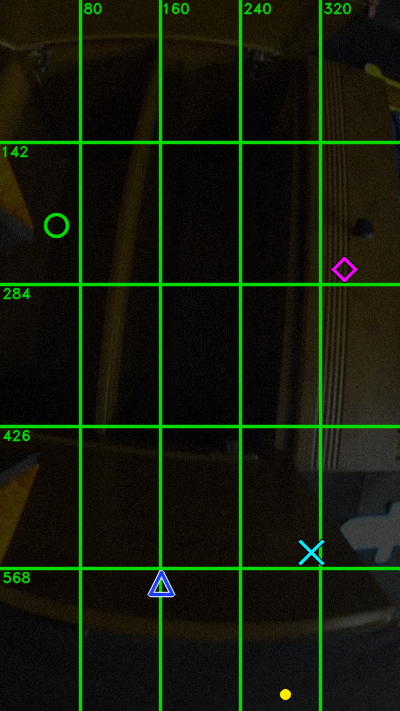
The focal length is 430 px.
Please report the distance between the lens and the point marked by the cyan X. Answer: 231 millimeters
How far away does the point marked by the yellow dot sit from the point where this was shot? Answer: 776 millimeters
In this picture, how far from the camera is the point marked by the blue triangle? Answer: 192 millimeters
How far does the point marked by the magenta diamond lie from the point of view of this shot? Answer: 464 millimeters
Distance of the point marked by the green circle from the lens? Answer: 823 millimeters
